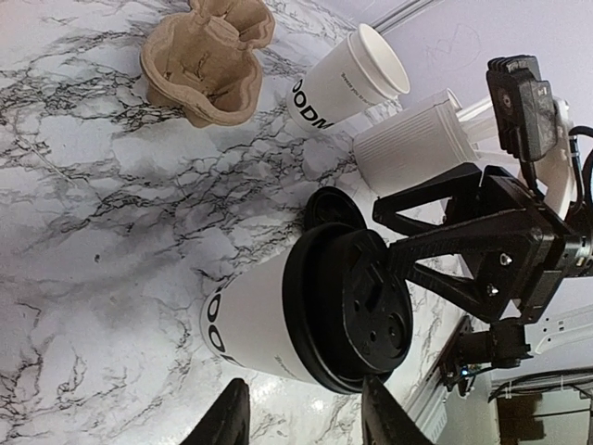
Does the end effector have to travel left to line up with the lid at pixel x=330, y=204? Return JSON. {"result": false}
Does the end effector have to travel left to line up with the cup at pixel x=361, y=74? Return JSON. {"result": false}
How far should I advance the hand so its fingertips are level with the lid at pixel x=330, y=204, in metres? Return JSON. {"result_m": 0.26}
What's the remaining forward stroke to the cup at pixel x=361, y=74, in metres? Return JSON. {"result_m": 0.25}
